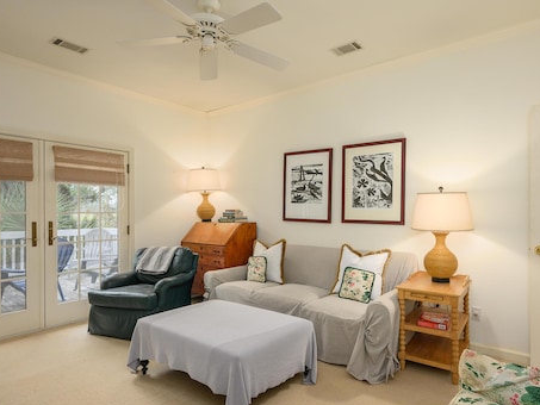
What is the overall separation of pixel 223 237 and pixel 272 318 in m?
2.03

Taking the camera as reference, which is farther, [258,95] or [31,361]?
[258,95]

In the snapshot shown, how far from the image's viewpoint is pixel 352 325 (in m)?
2.74

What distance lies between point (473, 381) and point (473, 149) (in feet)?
7.14

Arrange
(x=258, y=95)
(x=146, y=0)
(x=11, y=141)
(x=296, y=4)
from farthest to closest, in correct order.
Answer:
1. (x=258, y=95)
2. (x=11, y=141)
3. (x=296, y=4)
4. (x=146, y=0)

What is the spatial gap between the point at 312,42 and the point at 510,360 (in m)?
3.21

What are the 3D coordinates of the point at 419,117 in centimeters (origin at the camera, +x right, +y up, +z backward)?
(145, 82, -335)

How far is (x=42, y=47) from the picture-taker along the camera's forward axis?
3494mm

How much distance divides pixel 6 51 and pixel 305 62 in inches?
113

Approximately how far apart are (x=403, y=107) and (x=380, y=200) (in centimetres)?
95

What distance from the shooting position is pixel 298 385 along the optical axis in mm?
2530

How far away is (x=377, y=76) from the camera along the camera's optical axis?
12.0ft

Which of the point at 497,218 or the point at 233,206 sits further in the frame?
the point at 233,206

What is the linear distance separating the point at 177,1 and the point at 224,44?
0.45 metres

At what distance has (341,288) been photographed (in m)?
3.24

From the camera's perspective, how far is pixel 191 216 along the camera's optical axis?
536cm

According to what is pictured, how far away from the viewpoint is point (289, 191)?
14.5 feet

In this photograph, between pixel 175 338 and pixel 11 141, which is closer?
pixel 175 338

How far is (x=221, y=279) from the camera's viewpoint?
13.0ft

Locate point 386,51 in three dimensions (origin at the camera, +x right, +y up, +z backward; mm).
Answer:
(1121, 1429, -3334)

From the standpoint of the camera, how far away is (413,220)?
292 cm

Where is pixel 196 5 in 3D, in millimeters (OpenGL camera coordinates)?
(-535, 1456, -2725)

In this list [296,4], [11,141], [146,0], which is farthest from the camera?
[11,141]
